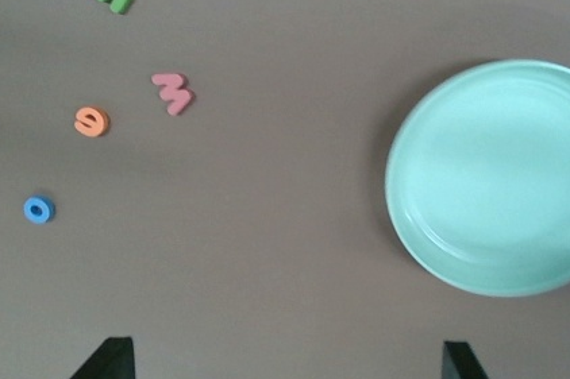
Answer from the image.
Is the blue plate at column 517, row 166 on the gripper's right or left side?
A. left
B. right
B. right
how much further does the gripper need to advance to be level with the blue plate at column 517, row 166
A. 26.9 cm
B. 44.2 cm
A. 26.9 cm
